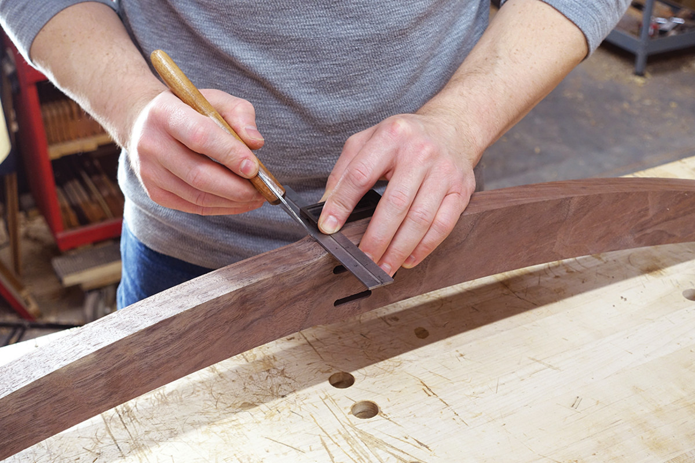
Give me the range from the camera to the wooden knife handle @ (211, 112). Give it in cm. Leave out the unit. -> 71.6
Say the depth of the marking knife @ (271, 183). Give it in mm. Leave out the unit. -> 724
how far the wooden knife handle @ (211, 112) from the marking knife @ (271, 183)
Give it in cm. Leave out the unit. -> 6.8
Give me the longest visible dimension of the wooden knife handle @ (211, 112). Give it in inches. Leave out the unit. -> 5.7
